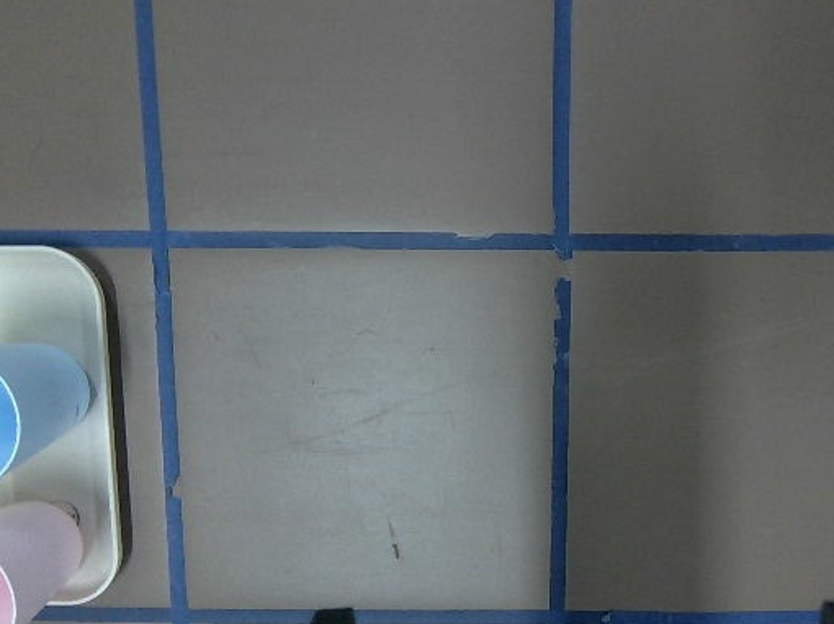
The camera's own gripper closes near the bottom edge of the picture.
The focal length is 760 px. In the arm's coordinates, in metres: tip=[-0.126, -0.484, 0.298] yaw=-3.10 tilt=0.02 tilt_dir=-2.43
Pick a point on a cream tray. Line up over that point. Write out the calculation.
Cream tray: at (97, 445)
Spot straight below the gripper: (541, 392)
Gap right in the picture ≈ -0.274 m
Gap up in the picture ≈ -0.026 m
Picture right, in the arm's axes = (cos(yaw), sin(yaw)) = (cos(-3.10), sin(-3.10)) = (-0.999, -0.042)
Picture up, in the arm's axes = (-sin(yaw), cos(yaw)) = (0.042, -0.999)
Move = gap right * picture right + gap up * picture up = -0.274 * (-0.999, -0.042) + (-0.026) * (0.042, -0.999) = (0.273, 0.037) m
New position = tip + move = (-0.126, -0.484) + (0.273, 0.037) = (0.147, -0.447) m
Distance to move = sqrt(0.273^2 + 0.037^2) = 0.275 m
Lined up to begin with (within 0.02 m)? 0.275 >= 0.02, so no
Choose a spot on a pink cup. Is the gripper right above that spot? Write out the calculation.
Pink cup: at (31, 551)
Spot straight below the gripper: (541, 392)
Gap right in the picture ≈ -0.287 m
Gap up in the picture ≈ -0.075 m
Picture right, in the arm's axes = (cos(yaw), sin(yaw)) = (cos(-3.10), sin(-3.10)) = (-0.999, -0.042)
Picture up, in the arm's axes = (-sin(yaw), cos(yaw)) = (0.042, -0.999)
Move = gap right * picture right + gap up * picture up = -0.287 * (-0.999, -0.042) + (-0.075) * (0.042, -0.999) = (0.284, 0.087) m
New position = tip + move = (-0.126, -0.484) + (0.284, 0.087) = (0.158, -0.397) m
Distance to move = sqrt(0.284^2 + 0.087^2) = 0.297 m
Lined up (within 0.02 m)? 0.297 >= 0.02, so no
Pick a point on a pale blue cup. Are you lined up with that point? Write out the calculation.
Pale blue cup: at (44, 396)
Spot straight below the gripper: (541, 392)
Gap right in the picture ≈ -0.270 m
Gap up in the picture ≈ 0.013 m
Picture right, in the arm's axes = (cos(yaw), sin(yaw)) = (cos(-3.10), sin(-3.10)) = (-0.999, -0.042)
Picture up, in the arm's axes = (-sin(yaw), cos(yaw)) = (0.042, -0.999)
Move = gap right * picture right + gap up * picture up = -0.270 * (-0.999, -0.042) + 0.013 * (0.042, -0.999) = (0.270, -0.002) m
New position = tip + move = (-0.126, -0.484) + (0.270, -0.002) = (0.144, -0.486) m
Distance to move = sqrt(0.270^2 + (-0.002)^2) = 0.270 m
Lined up (within 0.02 m)? 0.270 >= 0.02, so no
